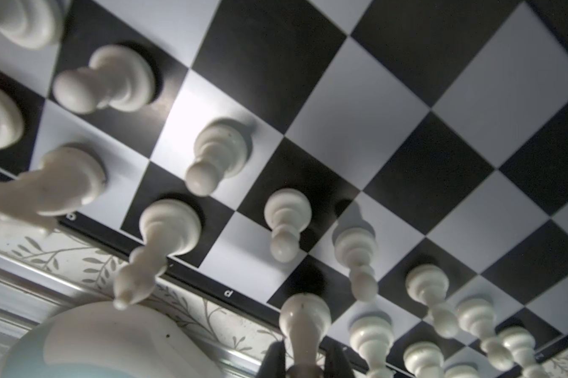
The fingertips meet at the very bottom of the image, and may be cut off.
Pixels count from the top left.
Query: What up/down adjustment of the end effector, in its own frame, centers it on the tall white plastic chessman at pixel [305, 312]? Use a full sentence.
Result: The vertical component of the tall white plastic chessman at pixel [305, 312]'s offset from the gripper axis, in the wrist image, is 6 mm up.
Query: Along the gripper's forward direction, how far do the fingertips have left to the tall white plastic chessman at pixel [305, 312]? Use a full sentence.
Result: Depth-wise, along the approach, the tall white plastic chessman at pixel [305, 312] lies in front of the fingers by 13 mm.
